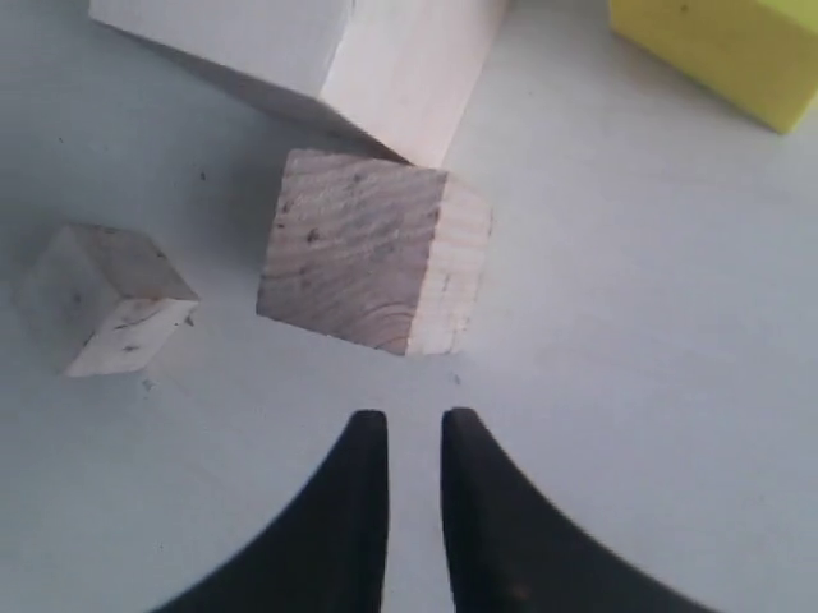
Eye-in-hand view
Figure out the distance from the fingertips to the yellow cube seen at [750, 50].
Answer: approximately 11.8 centimetres
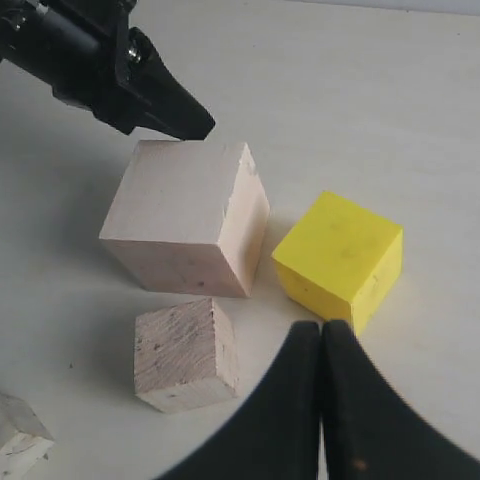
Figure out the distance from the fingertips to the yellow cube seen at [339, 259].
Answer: approximately 18.0 centimetres
